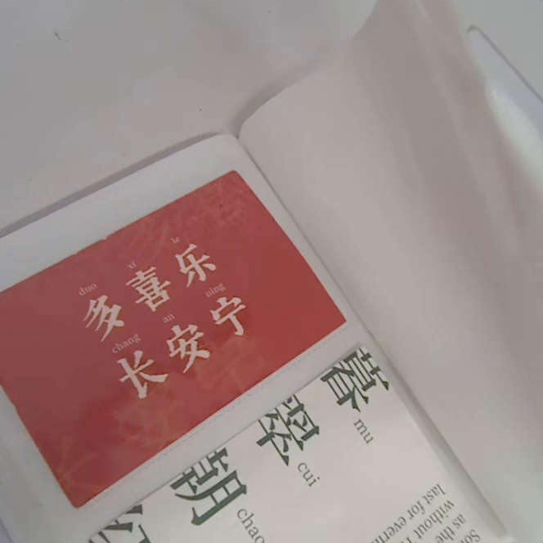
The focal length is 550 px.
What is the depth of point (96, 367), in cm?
25.4
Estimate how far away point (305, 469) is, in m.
0.252
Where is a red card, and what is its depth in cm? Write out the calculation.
Location: (133, 337)
Edges: (18, 412), (283, 232)
Size in the image = √((283 − 18)² + (412 − 232)²) = 320 px
True size ≈ 15.8 cm
Depth = focal length × true size ÷ size in the image = 550 × 15.8 ÷ 320 = 27.2 cm
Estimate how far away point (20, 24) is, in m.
0.335
